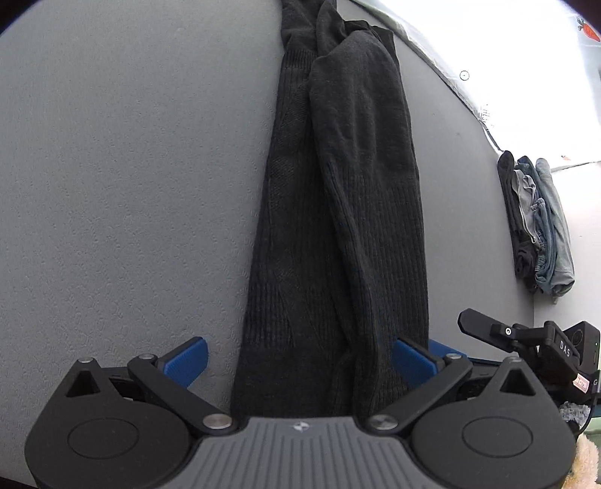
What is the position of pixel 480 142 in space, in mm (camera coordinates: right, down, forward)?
(444, -323, 530)

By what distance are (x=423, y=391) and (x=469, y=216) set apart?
411 millimetres

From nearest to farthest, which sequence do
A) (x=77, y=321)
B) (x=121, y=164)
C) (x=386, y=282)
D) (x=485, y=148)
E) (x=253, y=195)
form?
(x=77, y=321) → (x=121, y=164) → (x=253, y=195) → (x=386, y=282) → (x=485, y=148)

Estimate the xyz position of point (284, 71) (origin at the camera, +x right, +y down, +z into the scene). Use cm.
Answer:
(-1.4, -17.8, 20.0)

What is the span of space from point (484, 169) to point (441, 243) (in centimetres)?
36.7

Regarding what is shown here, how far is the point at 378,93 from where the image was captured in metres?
0.24

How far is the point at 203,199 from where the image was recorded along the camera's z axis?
0.16m

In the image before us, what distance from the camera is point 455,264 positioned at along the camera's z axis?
330 mm

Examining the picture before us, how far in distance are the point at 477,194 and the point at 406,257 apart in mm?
356

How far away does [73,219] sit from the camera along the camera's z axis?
11.6cm

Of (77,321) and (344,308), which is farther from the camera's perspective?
(344,308)

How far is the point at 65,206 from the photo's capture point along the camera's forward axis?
0.11 m

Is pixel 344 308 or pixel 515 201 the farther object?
pixel 515 201

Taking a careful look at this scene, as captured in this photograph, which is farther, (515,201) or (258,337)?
(515,201)

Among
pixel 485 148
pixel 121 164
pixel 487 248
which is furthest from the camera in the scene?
pixel 485 148

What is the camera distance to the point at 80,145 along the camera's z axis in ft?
0.39

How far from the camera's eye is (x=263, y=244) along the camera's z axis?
16.7 cm

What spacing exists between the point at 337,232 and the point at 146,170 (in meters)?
0.13

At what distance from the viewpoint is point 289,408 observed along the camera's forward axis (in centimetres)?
16.3

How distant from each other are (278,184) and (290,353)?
0.11 metres

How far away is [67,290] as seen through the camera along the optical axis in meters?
0.11

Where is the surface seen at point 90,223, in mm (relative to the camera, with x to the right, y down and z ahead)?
(-115, -28, 122)

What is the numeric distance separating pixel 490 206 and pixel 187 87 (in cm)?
57.3
